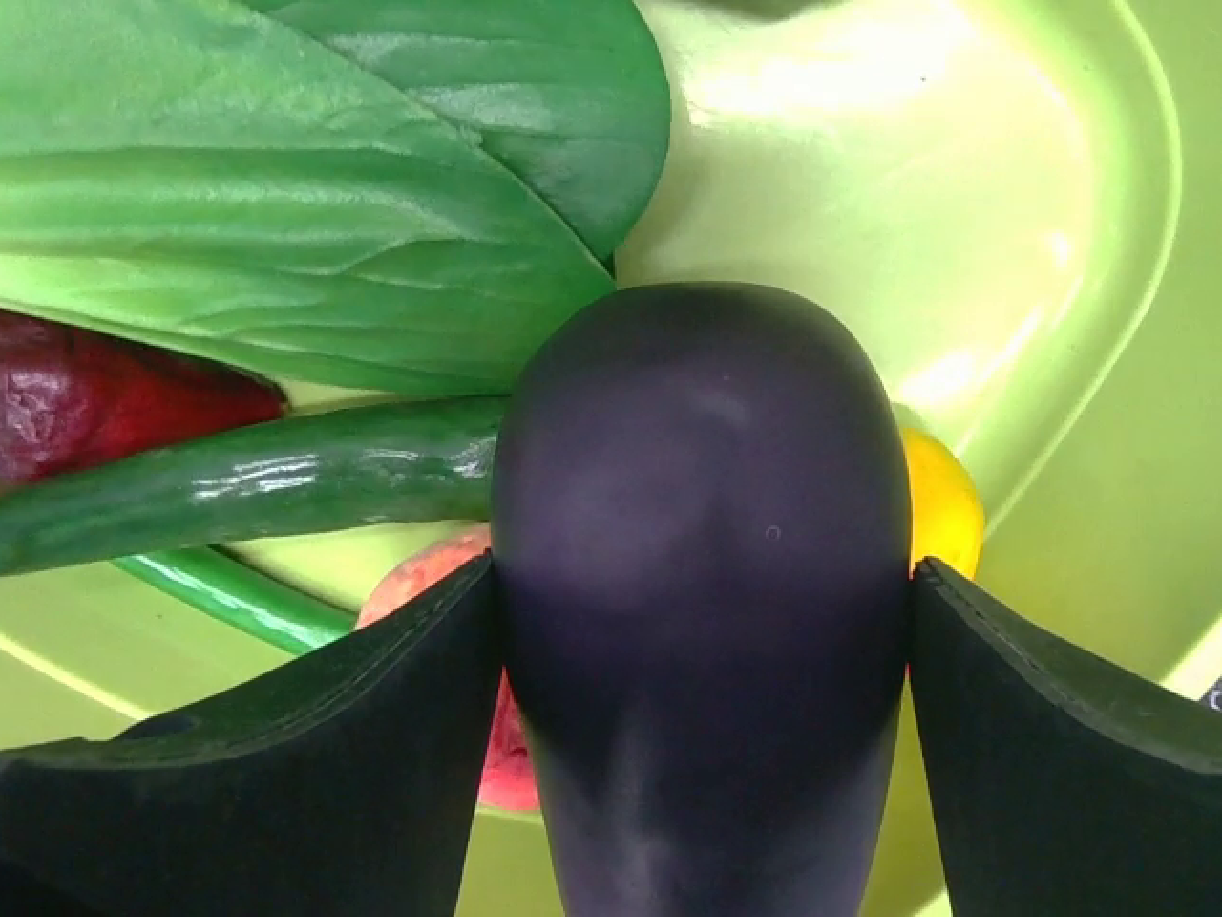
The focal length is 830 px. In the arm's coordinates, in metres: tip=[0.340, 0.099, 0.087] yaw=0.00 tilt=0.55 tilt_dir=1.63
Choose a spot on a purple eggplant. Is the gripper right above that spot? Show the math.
Purple eggplant: pixel (699, 480)
Where the gripper would land: (706, 572)
Offset right in the picture: about 0.000 m
Offset up in the picture: about 0.029 m
Picture right, in the arm's axes = (cos(yaw), sin(yaw)) = (cos(0.00), sin(0.00)) = (1.000, 0.000)
Picture up, in the arm's axes = (-sin(yaw), cos(yaw)) = (0.000, 1.000)
Move = offset right * picture right + offset up * picture up = 0.000 * (1.000, 0.000) + 0.029 * (0.000, 1.000) = (0.000, 0.029) m
New position = tip + move = (0.340, 0.099) + (0.000, 0.029) = (0.340, 0.128) m
Distance to move = sqrt(0.000^2 + 0.029^2) = 0.029 m
Lined up (within 0.02 m)? 0.029 >= 0.02, so no
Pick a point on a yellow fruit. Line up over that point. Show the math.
Yellow fruit: pixel (944, 501)
Where the gripper would land: (706, 572)
Offset right in the picture: about 0.050 m
Offset up in the picture: about 0.001 m
Picture right, in the arm's axes = (cos(yaw), sin(yaw)) = (cos(0.00), sin(0.00)) = (1.000, 0.000)
Picture up, in the arm's axes = (-sin(yaw), cos(yaw)) = (0.000, 1.000)
Move = offset right * picture right + offset up * picture up = 0.050 * (1.000, 0.000) + 0.001 * (0.000, 1.000) = (0.050, 0.001) m
New position = tip + move = (0.340, 0.099) + (0.050, 0.001) = (0.390, 0.100) m
Distance to move = sqrt(0.050^2 + 0.001^2) = 0.050 m
Lined up before the move (within 0.02 m)? 0.050 >= 0.02, so no
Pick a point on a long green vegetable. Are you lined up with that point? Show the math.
Long green vegetable: pixel (233, 488)
Where the gripper would land: (706, 572)
Offset right in the picture: about -0.101 m
Offset up in the picture: about 0.006 m
Picture right, in the arm's axes = (cos(yaw), sin(yaw)) = (cos(0.00), sin(0.00)) = (1.000, 0.000)
Picture up, in the arm's axes = (-sin(yaw), cos(yaw)) = (0.000, 1.000)
Move = offset right * picture right + offset up * picture up = -0.101 * (1.000, 0.000) + 0.006 * (0.000, 1.000) = (-0.101, 0.006) m
New position = tip + move = (0.340, 0.099) + (-0.101, 0.006) = (0.239, 0.105) m
Distance to move = sqrt((-0.101)^2 + 0.006^2) = 0.101 m
Lined up (within 0.02 m)? 0.101 >= 0.02, so no
